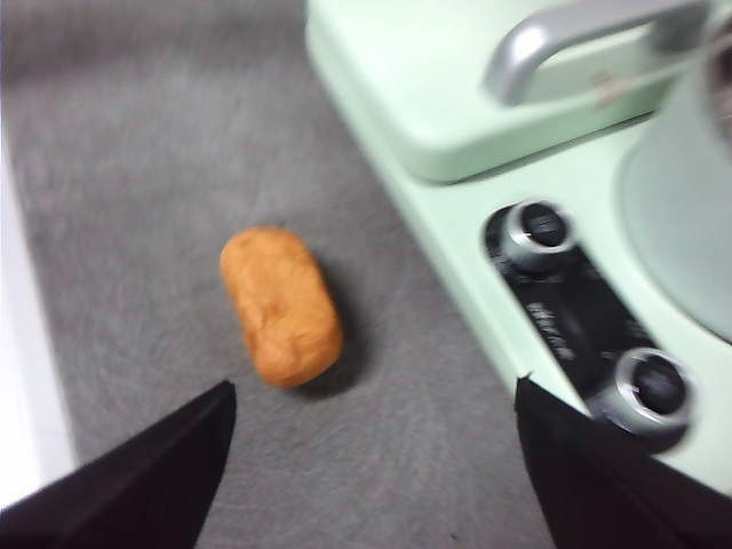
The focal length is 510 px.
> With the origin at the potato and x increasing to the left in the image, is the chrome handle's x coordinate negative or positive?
negative
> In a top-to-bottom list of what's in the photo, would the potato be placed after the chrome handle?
yes
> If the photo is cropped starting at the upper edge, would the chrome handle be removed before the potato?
yes
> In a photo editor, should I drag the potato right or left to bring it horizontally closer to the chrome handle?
right
